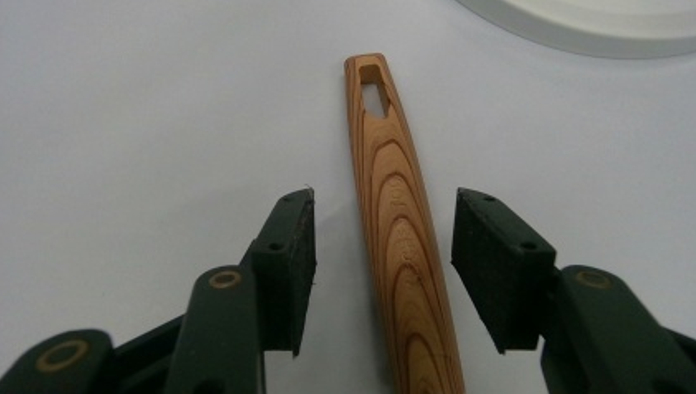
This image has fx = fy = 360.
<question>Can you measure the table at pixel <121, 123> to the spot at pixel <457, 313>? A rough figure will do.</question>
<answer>Around 14 cm, point to point.</answer>
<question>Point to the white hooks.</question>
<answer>I can't tell, because I don't see any white hooks.</answer>
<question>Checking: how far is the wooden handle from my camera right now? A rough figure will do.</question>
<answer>12 cm from the camera.</answer>
